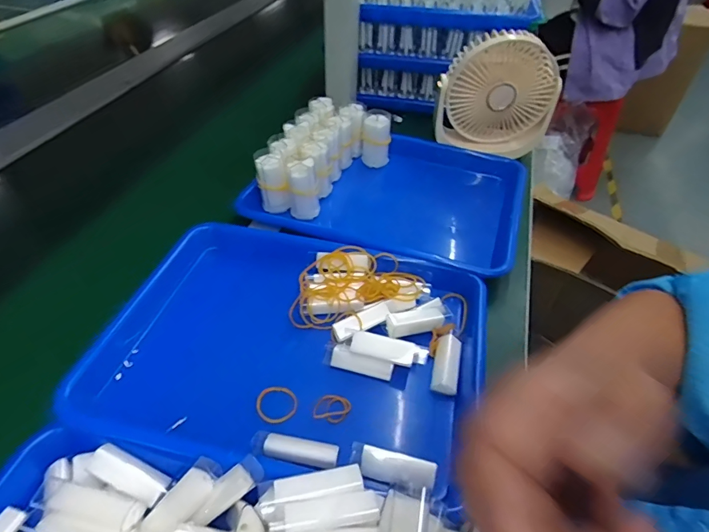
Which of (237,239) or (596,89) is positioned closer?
(237,239)

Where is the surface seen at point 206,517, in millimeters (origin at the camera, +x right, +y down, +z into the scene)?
(-96, 163, 276)

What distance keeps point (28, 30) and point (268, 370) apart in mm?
2163

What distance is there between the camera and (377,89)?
74.2 cm

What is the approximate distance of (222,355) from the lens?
1.356ft

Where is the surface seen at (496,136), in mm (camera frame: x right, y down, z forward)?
(210, -191, 628)

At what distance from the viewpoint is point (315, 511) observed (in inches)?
9.87

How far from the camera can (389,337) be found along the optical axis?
0.391 m

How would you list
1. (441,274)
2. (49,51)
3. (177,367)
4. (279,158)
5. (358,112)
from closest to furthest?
(177,367)
(441,274)
(279,158)
(358,112)
(49,51)

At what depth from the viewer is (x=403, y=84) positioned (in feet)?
2.344

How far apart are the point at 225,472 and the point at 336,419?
9.6cm

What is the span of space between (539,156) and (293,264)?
1.312m

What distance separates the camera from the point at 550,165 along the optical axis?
1.526 metres

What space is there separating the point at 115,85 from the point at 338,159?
0.510 metres

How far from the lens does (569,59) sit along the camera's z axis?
1.420 metres

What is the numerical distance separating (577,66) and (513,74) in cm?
108.7

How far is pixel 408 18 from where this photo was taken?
0.629 m

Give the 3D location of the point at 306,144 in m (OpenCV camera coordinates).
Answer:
(-0.058, -0.149, 0.520)

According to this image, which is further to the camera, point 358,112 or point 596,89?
point 596,89

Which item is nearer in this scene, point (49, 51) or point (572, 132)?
point (572, 132)

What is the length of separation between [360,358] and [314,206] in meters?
0.220

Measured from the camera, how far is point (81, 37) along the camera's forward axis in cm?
191.9

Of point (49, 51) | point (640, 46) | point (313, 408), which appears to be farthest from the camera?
point (49, 51)
